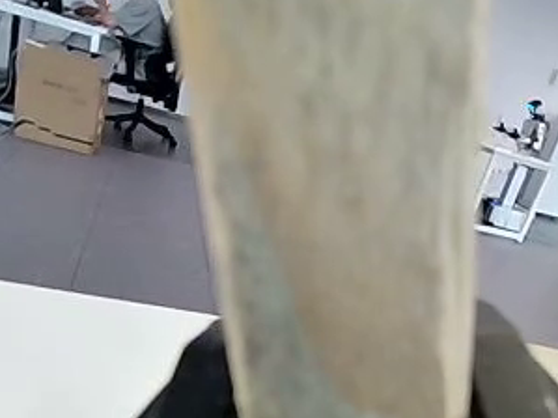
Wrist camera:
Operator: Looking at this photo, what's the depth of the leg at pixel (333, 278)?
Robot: 54 mm
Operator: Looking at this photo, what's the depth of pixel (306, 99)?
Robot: 54 mm
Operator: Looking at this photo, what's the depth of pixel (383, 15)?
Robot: 52 mm
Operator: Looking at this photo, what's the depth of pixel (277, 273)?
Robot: 55 mm
